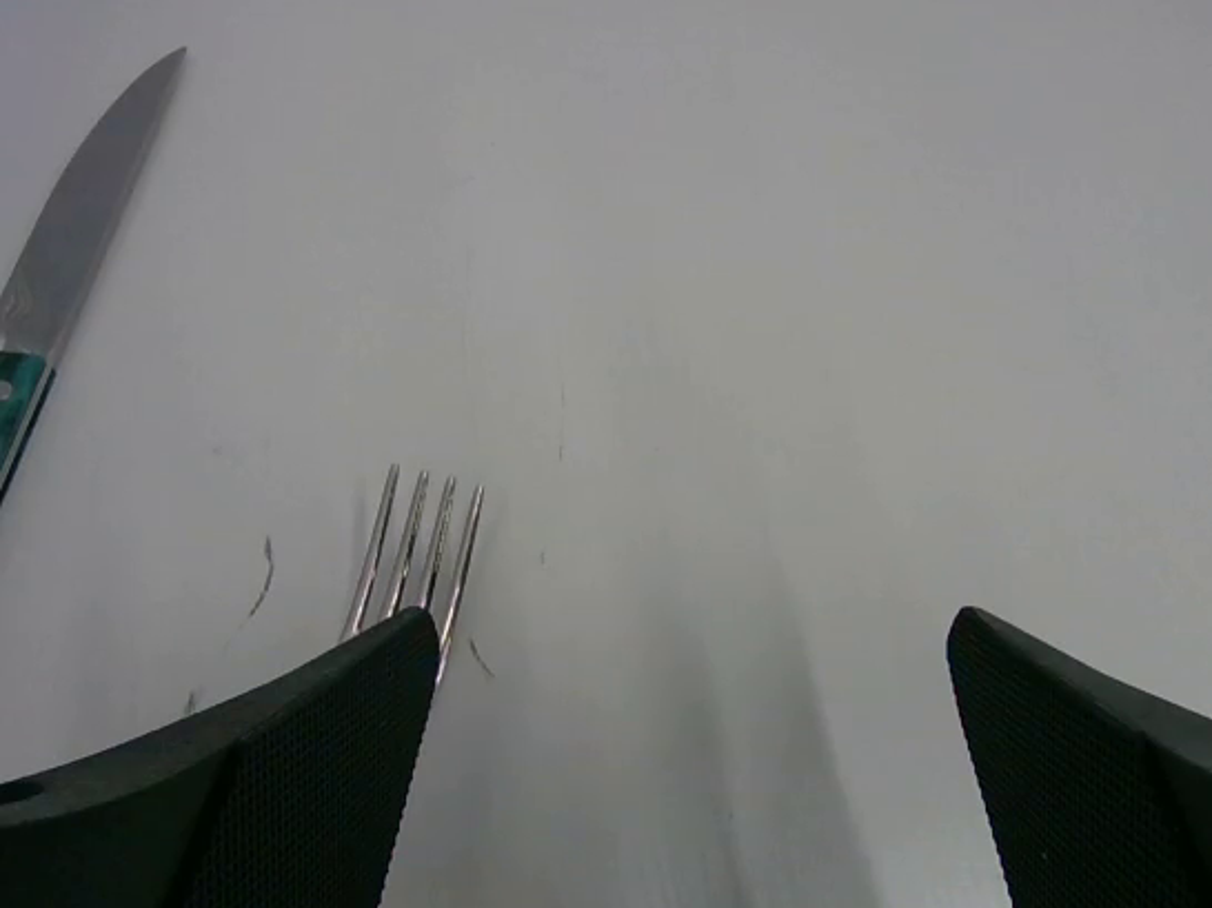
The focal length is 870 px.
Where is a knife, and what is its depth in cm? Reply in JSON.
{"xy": [41, 303], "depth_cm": 22.5}
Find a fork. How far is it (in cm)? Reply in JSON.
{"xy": [396, 587], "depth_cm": 20.5}
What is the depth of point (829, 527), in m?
0.23
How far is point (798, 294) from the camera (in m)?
0.27
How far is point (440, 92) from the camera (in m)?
0.28
